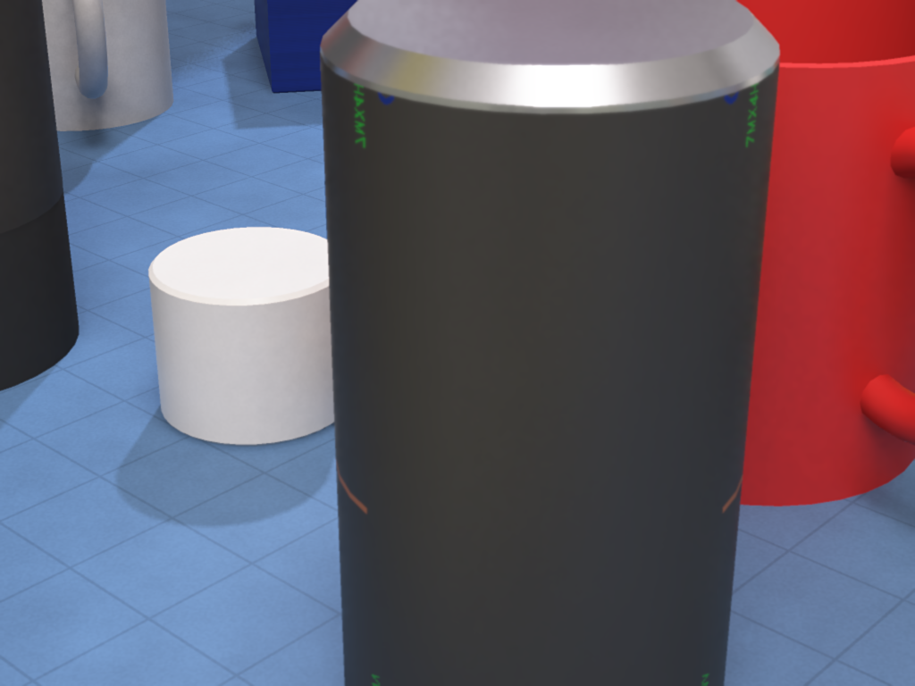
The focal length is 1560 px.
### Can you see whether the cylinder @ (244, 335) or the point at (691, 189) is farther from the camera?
The cylinder @ (244, 335) is further away.

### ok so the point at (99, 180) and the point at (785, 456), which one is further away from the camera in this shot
The point at (99, 180) is deeper.

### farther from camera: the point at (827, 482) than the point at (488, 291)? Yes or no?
Yes.

